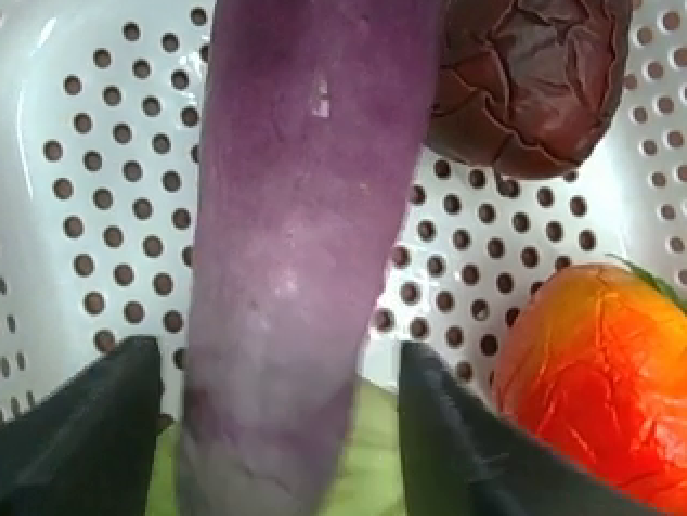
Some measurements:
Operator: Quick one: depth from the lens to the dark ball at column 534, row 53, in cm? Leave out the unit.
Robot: 21.6
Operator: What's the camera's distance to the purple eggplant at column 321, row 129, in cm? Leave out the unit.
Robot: 12.9
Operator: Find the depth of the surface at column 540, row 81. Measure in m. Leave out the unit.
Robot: 0.217
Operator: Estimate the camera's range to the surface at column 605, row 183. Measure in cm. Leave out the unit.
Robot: 28.5
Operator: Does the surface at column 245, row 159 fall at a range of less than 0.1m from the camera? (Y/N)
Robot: N.
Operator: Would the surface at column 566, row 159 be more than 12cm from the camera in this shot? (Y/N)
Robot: Y.
